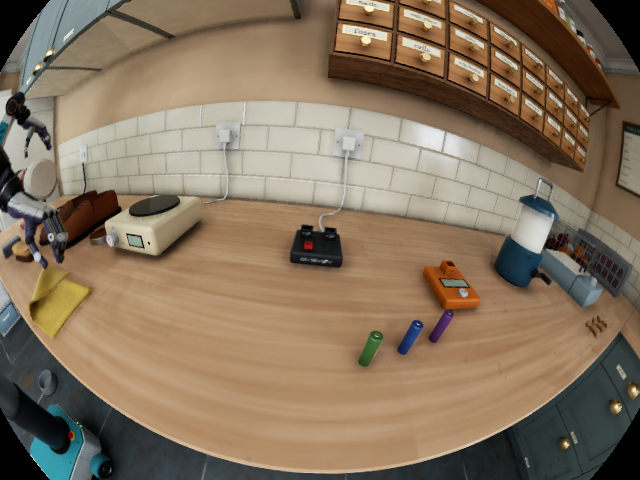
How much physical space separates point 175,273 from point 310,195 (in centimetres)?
44.9

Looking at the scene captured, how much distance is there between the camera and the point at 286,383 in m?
0.18

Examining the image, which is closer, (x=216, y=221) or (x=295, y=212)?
(x=216, y=221)

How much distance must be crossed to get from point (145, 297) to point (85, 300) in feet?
0.41

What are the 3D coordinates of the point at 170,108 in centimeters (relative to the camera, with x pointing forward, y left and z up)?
(51.1, 49.8, 43.8)

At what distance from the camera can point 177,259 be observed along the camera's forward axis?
33.0 cm

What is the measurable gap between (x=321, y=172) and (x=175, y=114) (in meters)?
0.53

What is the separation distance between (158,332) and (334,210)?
0.55 m

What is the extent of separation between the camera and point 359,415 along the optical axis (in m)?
0.15

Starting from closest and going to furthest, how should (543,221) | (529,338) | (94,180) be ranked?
(529,338)
(543,221)
(94,180)

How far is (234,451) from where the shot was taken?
106 mm

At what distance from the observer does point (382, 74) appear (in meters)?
0.39

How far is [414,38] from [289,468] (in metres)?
0.67

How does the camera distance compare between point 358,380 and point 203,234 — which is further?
point 203,234

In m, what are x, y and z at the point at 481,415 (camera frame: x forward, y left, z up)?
(0.132, -0.173, -0.188)

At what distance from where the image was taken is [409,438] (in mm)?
126

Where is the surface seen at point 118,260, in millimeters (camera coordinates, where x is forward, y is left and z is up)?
(289, 386, -39)

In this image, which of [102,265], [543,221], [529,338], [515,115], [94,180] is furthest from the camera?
[94,180]

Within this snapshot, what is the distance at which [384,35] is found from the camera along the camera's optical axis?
0.29 metres

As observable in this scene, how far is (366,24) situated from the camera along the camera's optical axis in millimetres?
283

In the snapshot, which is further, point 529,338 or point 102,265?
point 102,265

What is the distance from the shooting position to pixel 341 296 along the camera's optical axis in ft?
1.01

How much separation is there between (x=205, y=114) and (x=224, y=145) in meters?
0.13
